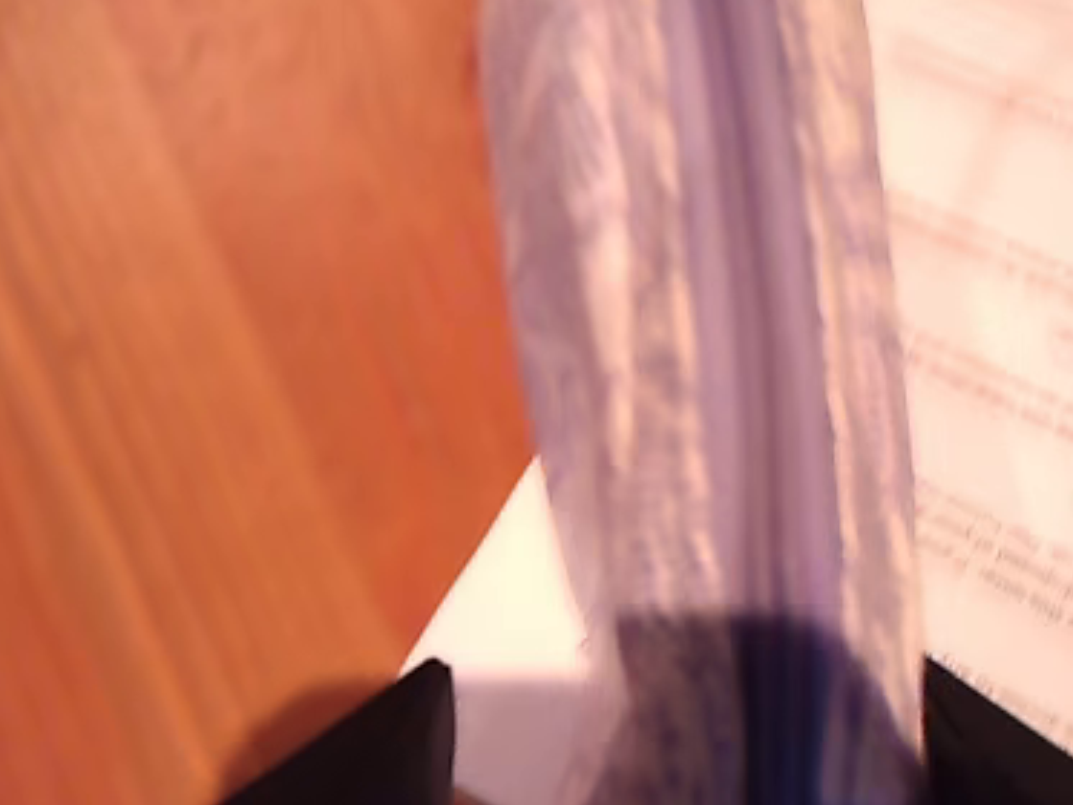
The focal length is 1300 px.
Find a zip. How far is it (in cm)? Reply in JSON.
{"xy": [743, 217], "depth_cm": 12.1}
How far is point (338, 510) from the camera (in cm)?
22.0
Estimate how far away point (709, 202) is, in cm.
12.2
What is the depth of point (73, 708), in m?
0.21
